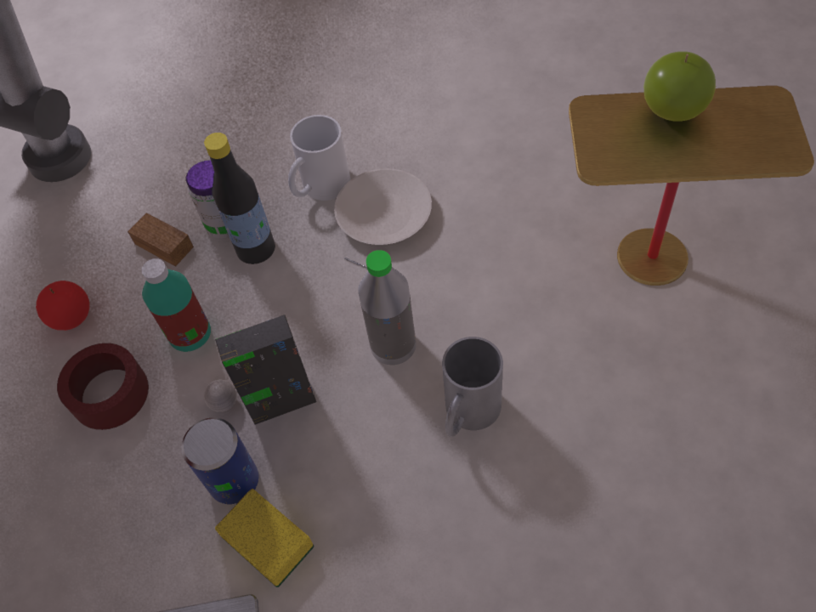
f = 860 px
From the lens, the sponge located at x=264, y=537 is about 1.02m away.
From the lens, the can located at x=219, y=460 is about 0.98m away.
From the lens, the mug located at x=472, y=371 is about 1.13m away.
